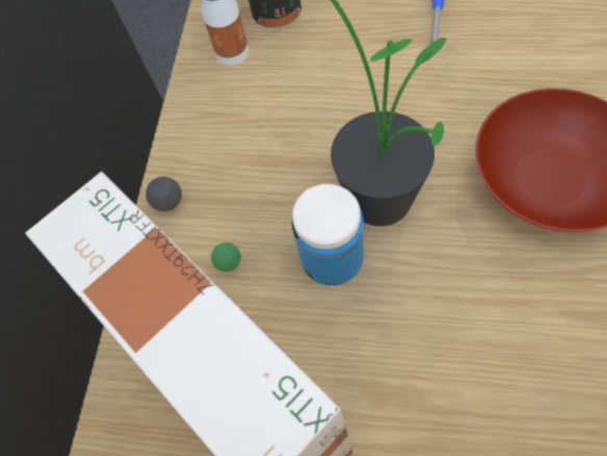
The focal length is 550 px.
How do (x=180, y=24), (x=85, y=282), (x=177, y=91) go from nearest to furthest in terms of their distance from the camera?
1. (x=85, y=282)
2. (x=177, y=91)
3. (x=180, y=24)

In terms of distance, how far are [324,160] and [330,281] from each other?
6.71 inches

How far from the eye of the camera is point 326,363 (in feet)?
1.896

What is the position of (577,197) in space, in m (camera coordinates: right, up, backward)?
(0.315, 0.035, -0.628)

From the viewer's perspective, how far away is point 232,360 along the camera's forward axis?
0.291m

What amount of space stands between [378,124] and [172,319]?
1.003 ft

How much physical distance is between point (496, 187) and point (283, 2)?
0.386m

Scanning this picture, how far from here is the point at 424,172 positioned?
1.826ft

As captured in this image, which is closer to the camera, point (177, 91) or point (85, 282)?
point (85, 282)

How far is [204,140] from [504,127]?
0.377 meters

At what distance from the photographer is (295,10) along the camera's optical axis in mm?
785

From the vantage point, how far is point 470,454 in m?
0.525

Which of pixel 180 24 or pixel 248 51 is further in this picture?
pixel 180 24

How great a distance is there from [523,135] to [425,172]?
188mm

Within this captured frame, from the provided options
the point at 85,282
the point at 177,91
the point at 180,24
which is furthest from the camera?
the point at 180,24

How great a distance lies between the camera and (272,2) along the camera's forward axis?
753 mm

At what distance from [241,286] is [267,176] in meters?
0.147

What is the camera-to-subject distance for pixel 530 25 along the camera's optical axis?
2.471 ft

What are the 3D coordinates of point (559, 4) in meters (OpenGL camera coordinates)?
(0.357, 0.311, -0.764)

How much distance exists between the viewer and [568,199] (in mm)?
628

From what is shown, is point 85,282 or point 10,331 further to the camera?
point 10,331

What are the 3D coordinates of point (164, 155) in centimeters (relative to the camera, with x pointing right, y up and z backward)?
(-18.2, 9.5, -71.9)

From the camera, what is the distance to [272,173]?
0.690 m
